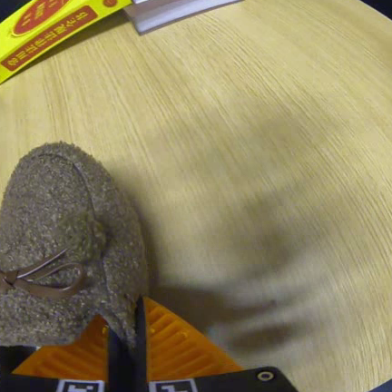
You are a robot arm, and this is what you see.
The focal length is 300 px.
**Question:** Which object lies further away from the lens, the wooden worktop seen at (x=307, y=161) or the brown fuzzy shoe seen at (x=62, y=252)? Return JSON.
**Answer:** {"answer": "wooden worktop"}

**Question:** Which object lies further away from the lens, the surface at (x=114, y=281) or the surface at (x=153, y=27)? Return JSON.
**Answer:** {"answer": "surface at (x=153, y=27)"}

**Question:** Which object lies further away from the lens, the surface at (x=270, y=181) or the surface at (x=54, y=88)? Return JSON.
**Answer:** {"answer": "surface at (x=54, y=88)"}

